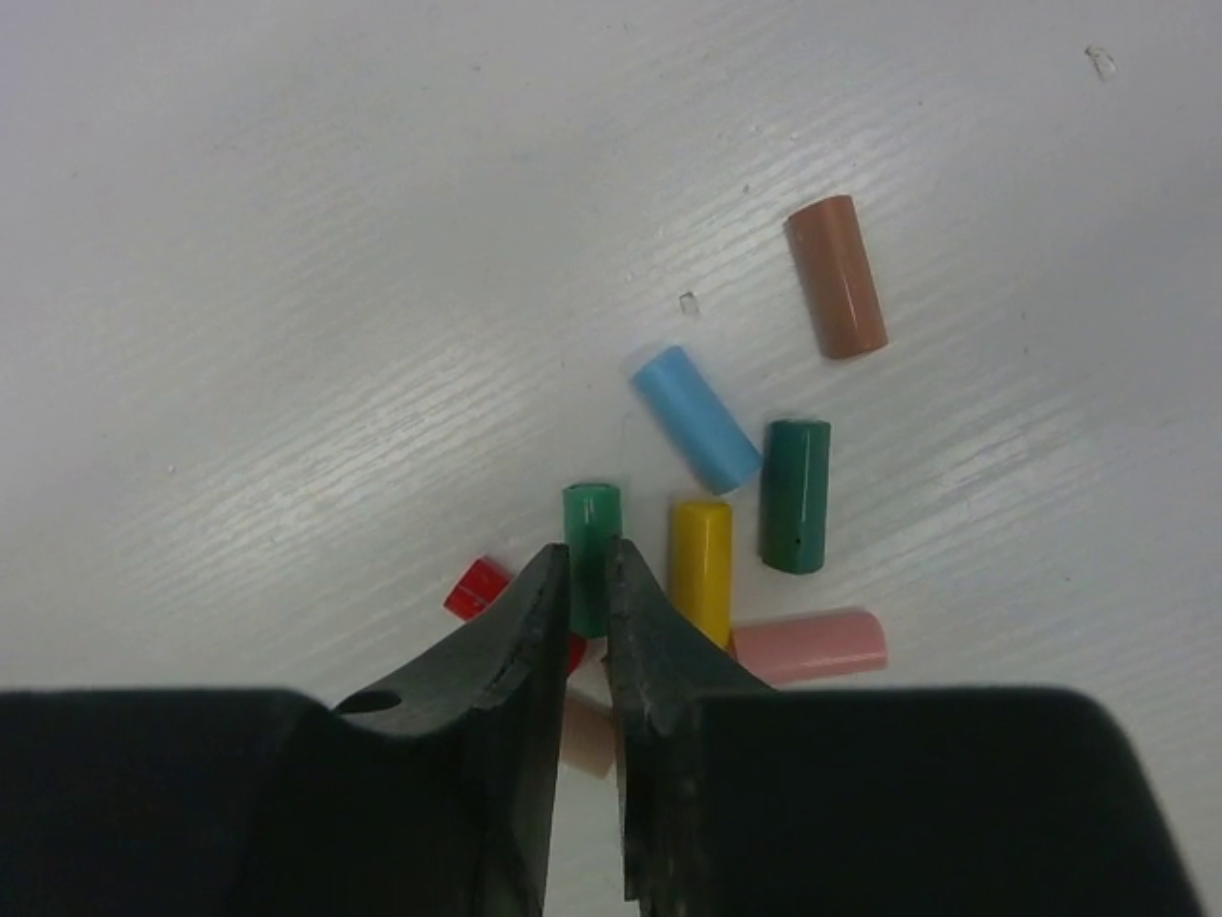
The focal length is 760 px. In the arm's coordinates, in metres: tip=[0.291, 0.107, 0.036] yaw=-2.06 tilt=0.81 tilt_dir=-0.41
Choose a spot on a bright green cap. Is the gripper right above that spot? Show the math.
Bright green cap: pixel (589, 518)
Where the gripper would land: (591, 555)
Gap right in the picture ≈ -0.001 m
Gap up in the picture ≈ 0.008 m
Picture right, in the arm's axes = (cos(yaw), sin(yaw)) = (cos(-2.06), sin(-2.06)) = (-0.470, -0.883)
Picture up, in the arm's axes = (-sin(yaw), cos(yaw)) = (0.883, -0.470)
Move = gap right × picture right + gap up × picture up = -0.001 × (-0.470, -0.883) + 0.008 × (0.883, -0.470) = (0.008, -0.003) m
New position = tip + move = (0.291, 0.107) + (0.008, -0.003) = (0.299, 0.104) m
Length of the move = √(0.008² + (-0.003)²) = 0.009 m
Lined up (within 0.02 m)? 0.009 < 0.02, so yes
